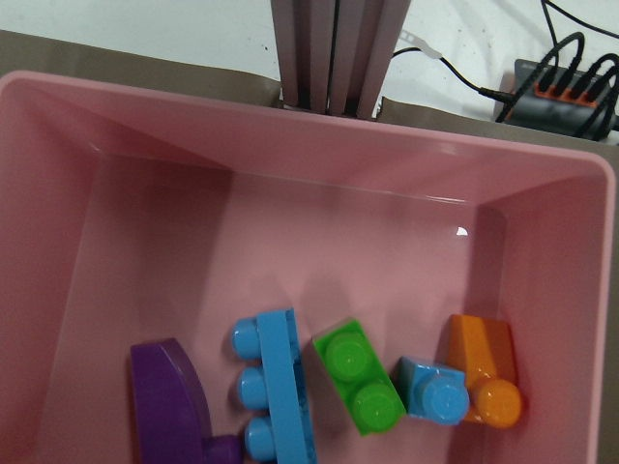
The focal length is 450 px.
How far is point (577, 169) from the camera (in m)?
0.23
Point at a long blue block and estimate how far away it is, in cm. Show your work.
Location: (280, 437)
Edge pixels: (239, 394), (304, 385)
Size in the image = sqrt((304 - 239)^2 + (394 - 385)^2) = 66 px
Actual size ≈ 4.1 cm
Depth = focal length * actual size / size in the image = 450 * 4.1 / 66 = 28.0 cm
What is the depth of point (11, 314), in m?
0.26
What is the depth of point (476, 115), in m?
0.44
